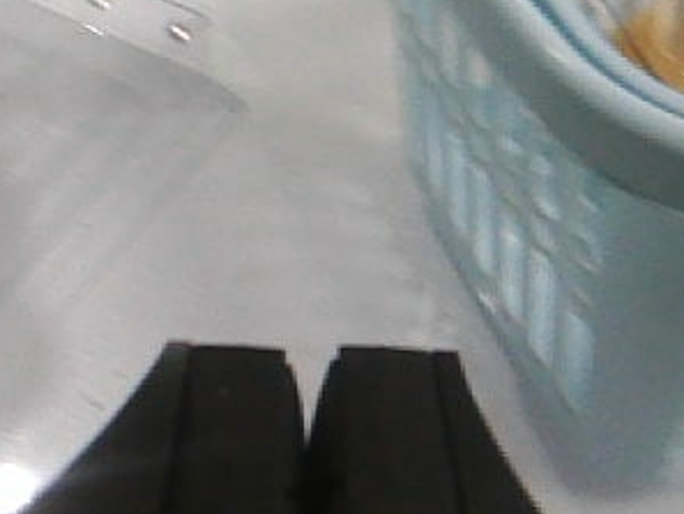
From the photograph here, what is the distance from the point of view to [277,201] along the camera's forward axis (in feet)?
1.514

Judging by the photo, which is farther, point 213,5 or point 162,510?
point 213,5

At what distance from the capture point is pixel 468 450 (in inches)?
3.86

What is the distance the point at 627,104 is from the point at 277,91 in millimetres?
291

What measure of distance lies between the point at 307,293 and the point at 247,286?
23mm

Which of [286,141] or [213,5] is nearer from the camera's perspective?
[286,141]

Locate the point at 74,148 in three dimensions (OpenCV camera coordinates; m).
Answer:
(-0.115, -0.047, 0.482)

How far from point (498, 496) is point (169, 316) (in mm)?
343

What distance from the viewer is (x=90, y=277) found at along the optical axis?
1.436ft

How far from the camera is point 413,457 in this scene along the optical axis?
3.79 inches

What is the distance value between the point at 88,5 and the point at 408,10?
0.735 feet

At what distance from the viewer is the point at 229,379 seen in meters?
0.109

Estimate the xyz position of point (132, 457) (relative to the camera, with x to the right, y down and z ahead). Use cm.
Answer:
(-1.7, 1.6, 9.3)

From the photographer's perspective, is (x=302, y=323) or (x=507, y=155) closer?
(x=507, y=155)

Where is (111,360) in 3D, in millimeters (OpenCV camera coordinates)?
(-84, 38, 414)

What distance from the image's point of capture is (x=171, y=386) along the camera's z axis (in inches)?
4.21

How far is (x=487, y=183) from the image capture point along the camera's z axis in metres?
0.365

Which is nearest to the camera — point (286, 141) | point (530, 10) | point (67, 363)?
point (530, 10)

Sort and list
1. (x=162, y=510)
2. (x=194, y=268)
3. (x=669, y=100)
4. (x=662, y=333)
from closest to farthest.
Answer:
(x=162, y=510) → (x=669, y=100) → (x=662, y=333) → (x=194, y=268)

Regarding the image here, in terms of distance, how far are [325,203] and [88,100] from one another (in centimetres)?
12.4

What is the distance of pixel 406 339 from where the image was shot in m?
0.420

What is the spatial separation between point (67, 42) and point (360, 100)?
0.143 m

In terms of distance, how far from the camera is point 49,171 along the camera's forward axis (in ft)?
1.551
